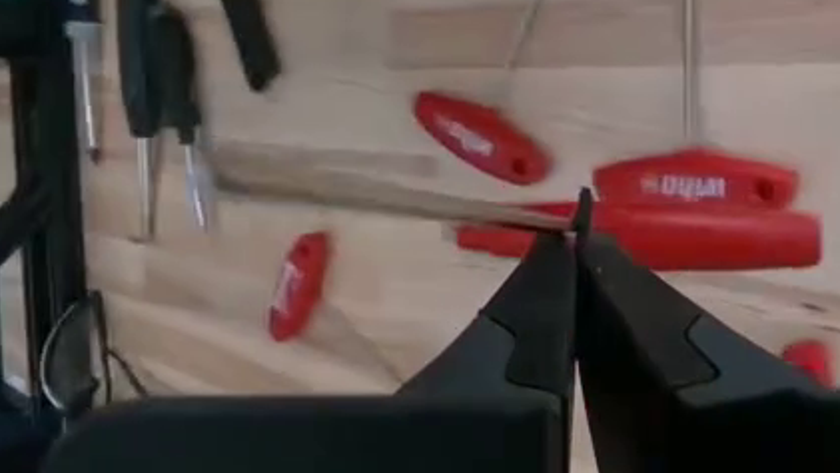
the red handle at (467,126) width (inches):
1.1
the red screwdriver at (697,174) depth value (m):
0.245
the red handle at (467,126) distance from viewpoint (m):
0.298
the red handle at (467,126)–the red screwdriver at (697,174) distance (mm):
107
